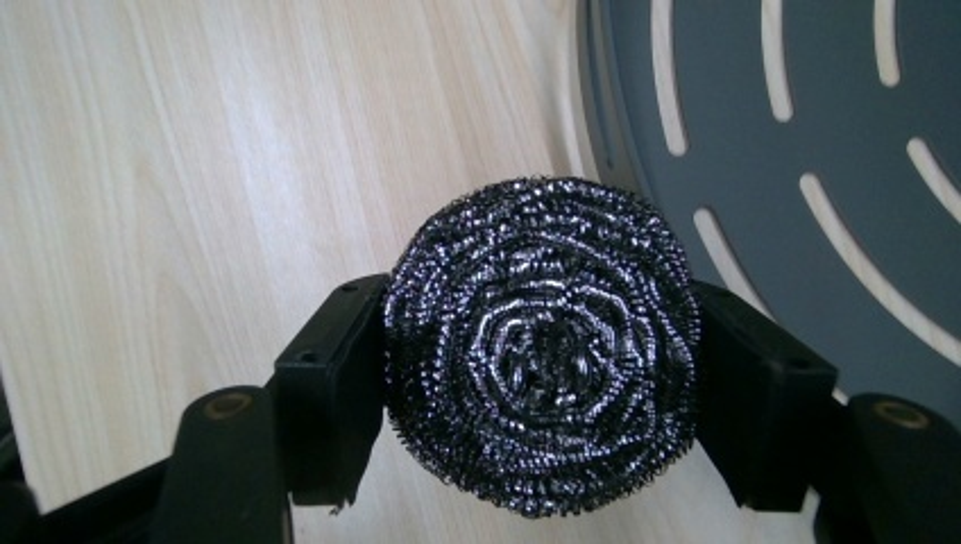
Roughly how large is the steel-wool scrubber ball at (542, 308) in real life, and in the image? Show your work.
True span ≈ 4.8 cm
Edges: (542, 180), (542, 515)
Span in pixels = 515 - 180 = 335 px
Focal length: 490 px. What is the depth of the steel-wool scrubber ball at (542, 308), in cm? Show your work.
Distance from the camera = focal length · true span / span in pixels = 490 · 4.8 / 335 = 7.0 cm
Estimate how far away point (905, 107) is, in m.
0.18
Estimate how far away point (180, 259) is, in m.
0.18
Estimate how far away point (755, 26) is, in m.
0.18
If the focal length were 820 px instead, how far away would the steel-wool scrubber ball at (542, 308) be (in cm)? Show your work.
Distance from the camera = focal length · true span / span in pixels = 820 · 4.8 / 335 = 11.7 cm
